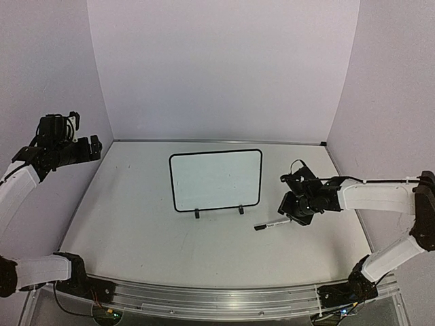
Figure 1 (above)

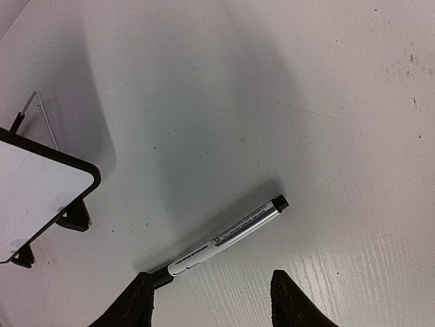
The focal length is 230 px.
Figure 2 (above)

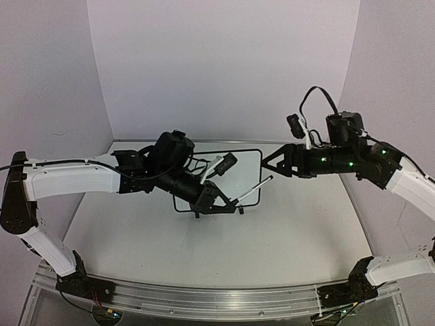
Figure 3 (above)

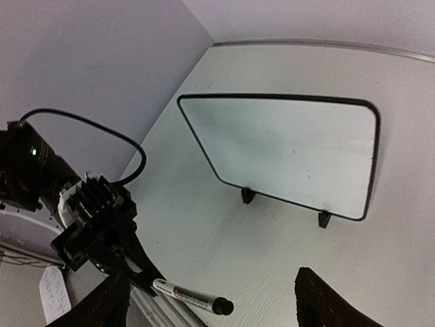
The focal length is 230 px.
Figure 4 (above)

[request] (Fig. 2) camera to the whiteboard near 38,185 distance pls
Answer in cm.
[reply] Its depth is about 14.2 centimetres.
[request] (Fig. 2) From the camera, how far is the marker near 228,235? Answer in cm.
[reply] 15.3 centimetres, roughly.
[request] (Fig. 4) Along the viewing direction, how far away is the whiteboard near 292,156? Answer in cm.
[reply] Approximately 30.4 centimetres.
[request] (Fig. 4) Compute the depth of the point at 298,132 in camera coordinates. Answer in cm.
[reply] Roughly 26.6 centimetres from the viewpoint.
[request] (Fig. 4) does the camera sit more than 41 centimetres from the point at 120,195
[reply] No.
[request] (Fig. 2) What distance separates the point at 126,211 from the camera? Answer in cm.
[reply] It's 18.5 centimetres away.
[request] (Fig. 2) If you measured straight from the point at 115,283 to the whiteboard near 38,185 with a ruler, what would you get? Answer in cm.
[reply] About 11.7 centimetres.
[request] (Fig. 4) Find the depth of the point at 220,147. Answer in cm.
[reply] Around 39.7 centimetres.
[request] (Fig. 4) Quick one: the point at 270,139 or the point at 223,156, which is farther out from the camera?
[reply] The point at 223,156 lies farther out.
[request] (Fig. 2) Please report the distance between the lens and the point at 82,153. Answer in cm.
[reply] The camera is 20.2 centimetres from the point at 82,153.
